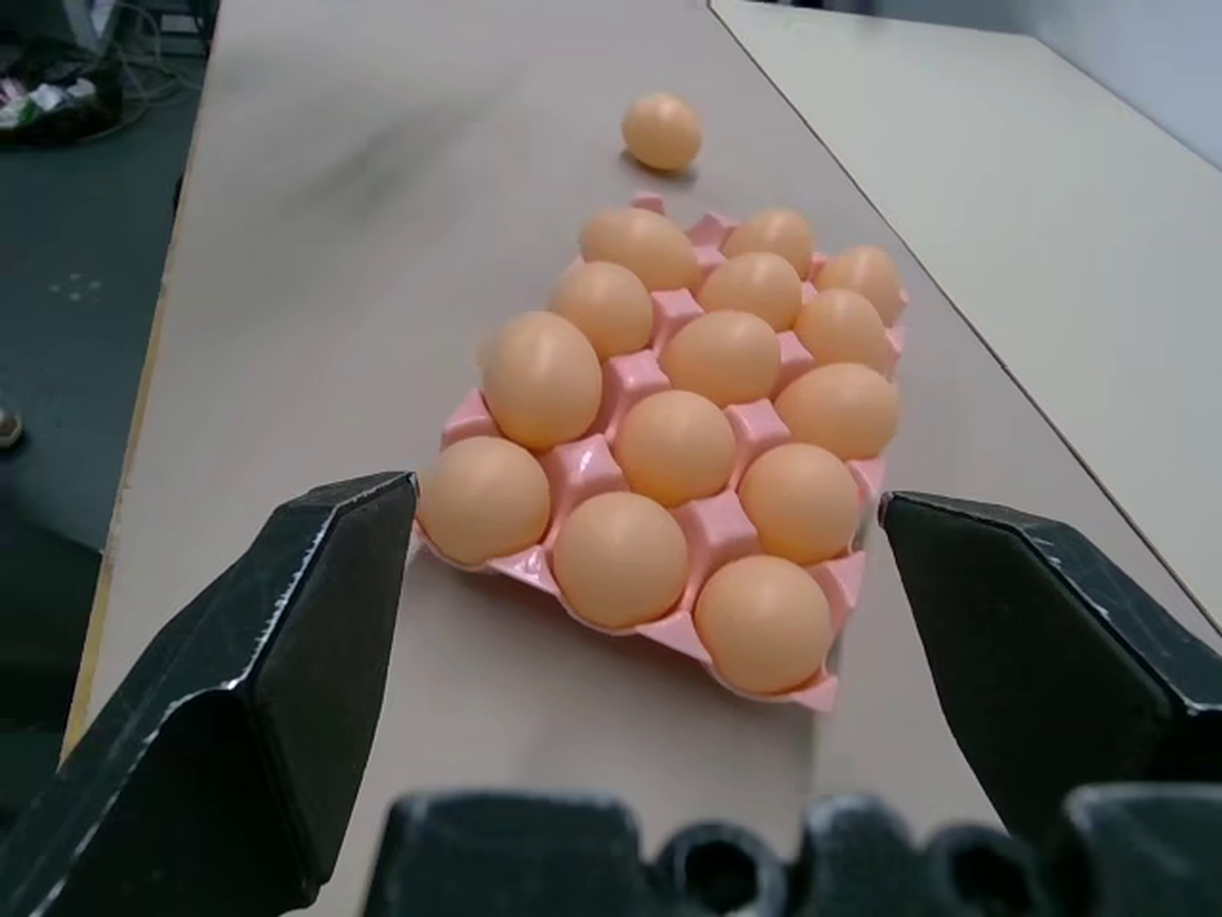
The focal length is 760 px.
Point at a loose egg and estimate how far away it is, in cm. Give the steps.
Pixel: (663, 130)
Edge pixels: (625, 117), (700, 147)
Span in the image = √((700 - 625)² + (147 - 117)²) = 81 px
Actual span ≈ 4.8 cm
Depth = focal length · actual span / span in the image = 760 · 4.8 / 81 = 45.0 cm
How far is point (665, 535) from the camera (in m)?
0.215
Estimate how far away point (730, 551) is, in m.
0.234
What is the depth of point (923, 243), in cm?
44.7
